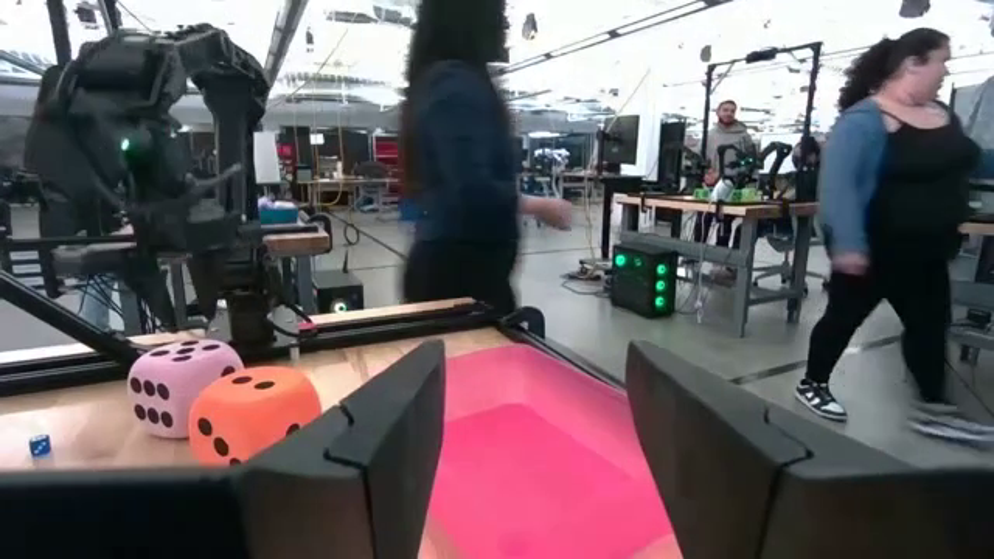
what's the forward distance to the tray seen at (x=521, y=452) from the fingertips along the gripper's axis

29.0 centimeters

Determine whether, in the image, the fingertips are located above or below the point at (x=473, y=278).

below

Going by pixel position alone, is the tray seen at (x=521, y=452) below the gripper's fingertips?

yes

